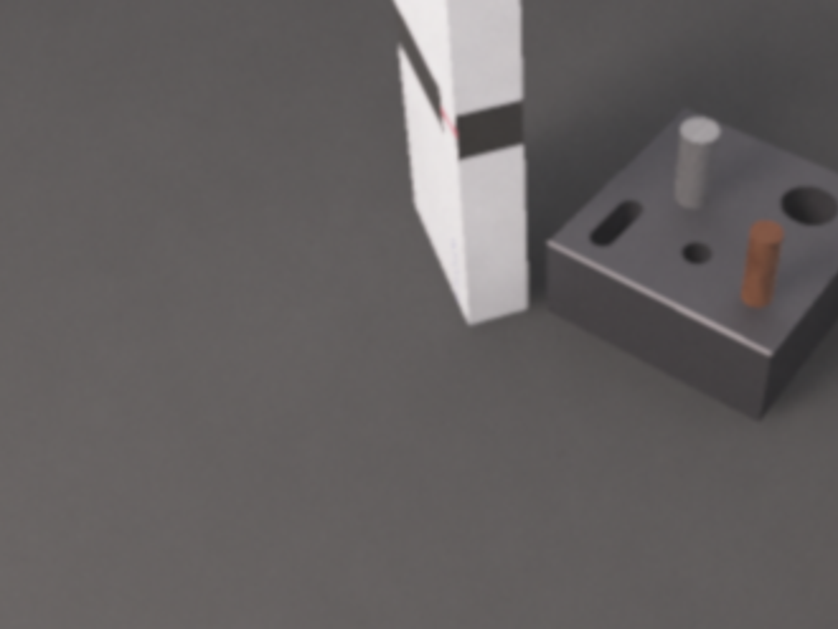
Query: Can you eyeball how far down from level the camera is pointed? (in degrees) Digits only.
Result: 48
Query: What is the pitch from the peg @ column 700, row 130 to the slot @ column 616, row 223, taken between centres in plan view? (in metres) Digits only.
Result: 0.022
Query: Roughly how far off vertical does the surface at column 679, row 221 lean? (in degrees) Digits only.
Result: 90
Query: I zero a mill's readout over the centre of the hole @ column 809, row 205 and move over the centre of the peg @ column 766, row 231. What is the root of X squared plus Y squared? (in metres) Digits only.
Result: 0.035
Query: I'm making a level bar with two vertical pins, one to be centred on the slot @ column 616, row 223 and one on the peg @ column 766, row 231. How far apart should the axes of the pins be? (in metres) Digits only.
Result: 0.041
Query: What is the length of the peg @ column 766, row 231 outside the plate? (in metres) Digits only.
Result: 0.021
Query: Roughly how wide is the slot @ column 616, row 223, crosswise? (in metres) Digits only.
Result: 0.007
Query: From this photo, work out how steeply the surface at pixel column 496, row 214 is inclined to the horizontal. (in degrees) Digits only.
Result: 90
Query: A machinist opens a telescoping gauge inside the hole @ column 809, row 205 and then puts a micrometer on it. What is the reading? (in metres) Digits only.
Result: 0.015
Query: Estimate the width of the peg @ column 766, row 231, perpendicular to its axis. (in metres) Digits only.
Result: 0.008
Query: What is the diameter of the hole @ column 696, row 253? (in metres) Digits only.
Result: 0.008
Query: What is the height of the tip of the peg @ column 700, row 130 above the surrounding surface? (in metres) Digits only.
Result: 0.022
